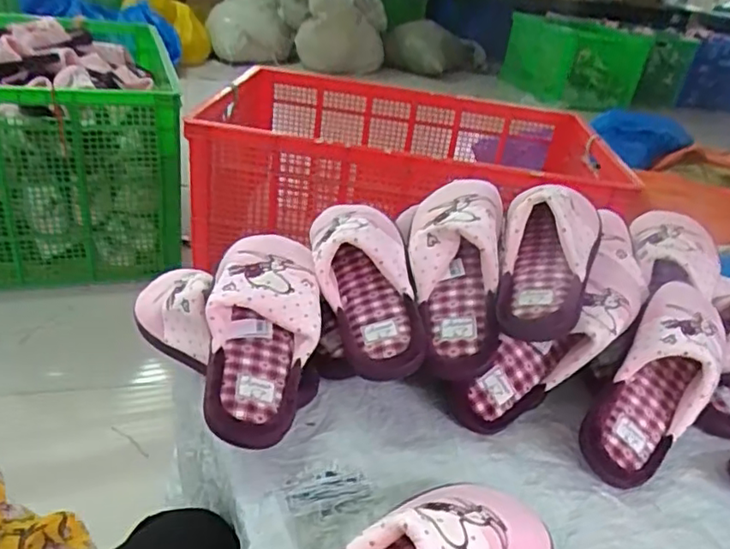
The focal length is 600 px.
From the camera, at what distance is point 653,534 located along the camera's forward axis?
1.644 ft

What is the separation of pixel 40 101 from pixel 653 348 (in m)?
1.300

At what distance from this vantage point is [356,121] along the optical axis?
1.921 metres

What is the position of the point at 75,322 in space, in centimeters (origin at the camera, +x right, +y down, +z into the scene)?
(-66.9, 11.0, 139.1)

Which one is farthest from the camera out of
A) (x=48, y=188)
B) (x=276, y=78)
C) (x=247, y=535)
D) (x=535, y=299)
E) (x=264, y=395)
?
(x=276, y=78)

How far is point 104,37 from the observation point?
5.842 ft

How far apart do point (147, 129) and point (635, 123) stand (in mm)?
1685

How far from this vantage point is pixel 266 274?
22.40 inches

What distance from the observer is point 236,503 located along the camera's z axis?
18.74 inches

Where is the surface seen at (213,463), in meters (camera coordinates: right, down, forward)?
(-0.142, 0.178, 0.565)

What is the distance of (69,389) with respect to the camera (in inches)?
50.58

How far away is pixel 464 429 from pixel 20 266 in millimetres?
1314

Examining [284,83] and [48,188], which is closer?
[48,188]

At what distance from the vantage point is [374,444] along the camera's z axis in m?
0.545

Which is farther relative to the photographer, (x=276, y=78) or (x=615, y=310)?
(x=276, y=78)

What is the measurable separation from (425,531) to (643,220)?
0.552 m

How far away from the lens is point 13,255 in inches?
57.41

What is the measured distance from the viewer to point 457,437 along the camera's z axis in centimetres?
56.9

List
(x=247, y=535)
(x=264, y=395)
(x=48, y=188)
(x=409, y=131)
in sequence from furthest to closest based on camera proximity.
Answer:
(x=409, y=131)
(x=48, y=188)
(x=264, y=395)
(x=247, y=535)

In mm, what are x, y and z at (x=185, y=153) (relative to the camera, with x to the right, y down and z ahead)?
(-405, -272, 1358)

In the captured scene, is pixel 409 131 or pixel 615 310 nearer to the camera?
pixel 615 310

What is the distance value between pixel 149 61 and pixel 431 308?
5.373 ft

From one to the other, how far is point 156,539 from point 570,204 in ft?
1.642
